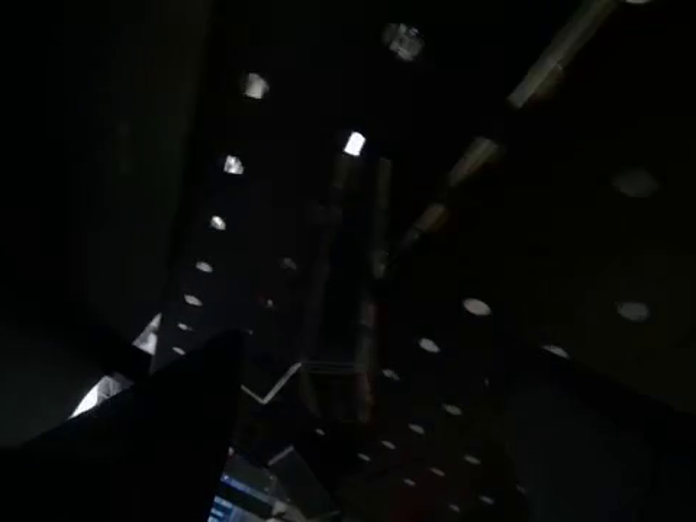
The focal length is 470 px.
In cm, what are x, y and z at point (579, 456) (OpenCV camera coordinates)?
(3.6, 3.0, 7.4)

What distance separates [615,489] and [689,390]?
4.32 inches

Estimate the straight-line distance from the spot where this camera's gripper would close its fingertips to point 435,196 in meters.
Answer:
0.047

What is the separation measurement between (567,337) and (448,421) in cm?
8.4

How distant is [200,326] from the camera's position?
0.793ft

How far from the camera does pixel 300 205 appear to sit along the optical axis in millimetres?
153

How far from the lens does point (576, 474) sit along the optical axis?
7.5cm

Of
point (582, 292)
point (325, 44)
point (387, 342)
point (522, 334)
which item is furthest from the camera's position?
point (387, 342)

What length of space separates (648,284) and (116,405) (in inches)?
5.13

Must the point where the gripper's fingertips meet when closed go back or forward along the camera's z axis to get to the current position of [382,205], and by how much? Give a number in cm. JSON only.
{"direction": "forward", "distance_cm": 2.9}

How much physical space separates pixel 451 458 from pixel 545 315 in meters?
0.127

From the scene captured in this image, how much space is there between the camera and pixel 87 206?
0.574 ft

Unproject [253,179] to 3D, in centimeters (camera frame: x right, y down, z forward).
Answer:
(-3.2, -2.7, 15.3)

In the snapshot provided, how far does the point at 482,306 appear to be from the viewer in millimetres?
156

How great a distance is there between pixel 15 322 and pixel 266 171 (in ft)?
0.400

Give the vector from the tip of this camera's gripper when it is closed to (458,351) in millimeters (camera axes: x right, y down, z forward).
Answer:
(37, 15, 68)

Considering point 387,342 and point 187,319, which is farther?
point 187,319

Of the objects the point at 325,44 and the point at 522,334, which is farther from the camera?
the point at 522,334

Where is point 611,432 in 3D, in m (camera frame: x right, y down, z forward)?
(0.036, 0.024, 0.066)

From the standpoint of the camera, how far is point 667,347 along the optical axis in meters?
0.141

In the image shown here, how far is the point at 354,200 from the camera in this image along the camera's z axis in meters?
0.140

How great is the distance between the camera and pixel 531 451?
0.293 feet

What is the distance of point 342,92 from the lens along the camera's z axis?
120 mm

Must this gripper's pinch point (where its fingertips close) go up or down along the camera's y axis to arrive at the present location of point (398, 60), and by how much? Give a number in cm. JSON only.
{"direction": "up", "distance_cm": 6.5}

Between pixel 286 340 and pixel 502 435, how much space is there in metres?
0.105

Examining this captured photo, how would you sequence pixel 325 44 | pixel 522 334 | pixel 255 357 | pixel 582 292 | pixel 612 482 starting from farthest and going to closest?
pixel 255 357, pixel 522 334, pixel 582 292, pixel 325 44, pixel 612 482
